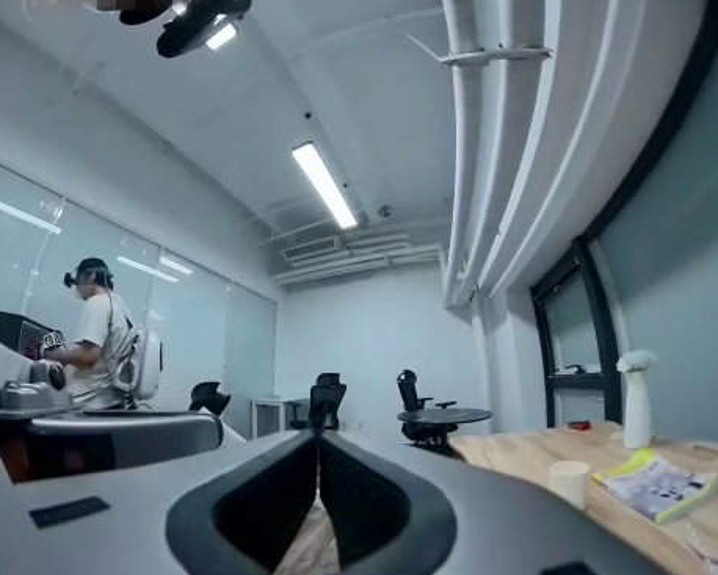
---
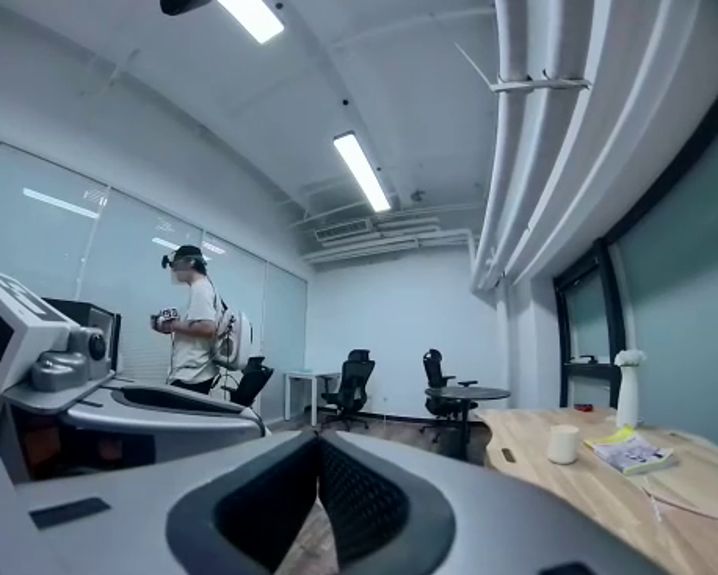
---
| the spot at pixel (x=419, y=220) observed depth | 3.5 m. |
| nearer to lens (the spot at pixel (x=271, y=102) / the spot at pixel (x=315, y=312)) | The spot at pixel (x=271, y=102). |
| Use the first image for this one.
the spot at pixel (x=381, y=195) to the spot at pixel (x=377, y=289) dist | 1.4 m. |
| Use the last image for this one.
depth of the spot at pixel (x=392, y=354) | 3.5 m. |
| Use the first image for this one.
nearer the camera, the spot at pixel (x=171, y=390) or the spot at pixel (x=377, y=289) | The spot at pixel (x=171, y=390). |
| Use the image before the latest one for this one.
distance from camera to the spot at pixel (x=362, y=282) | 3.8 m. |
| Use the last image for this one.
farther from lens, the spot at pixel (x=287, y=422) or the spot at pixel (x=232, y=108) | The spot at pixel (x=287, y=422). |
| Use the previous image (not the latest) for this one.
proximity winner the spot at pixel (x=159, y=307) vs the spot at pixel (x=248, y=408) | The spot at pixel (x=159, y=307). |
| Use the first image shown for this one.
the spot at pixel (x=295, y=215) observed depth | 3.3 m. |
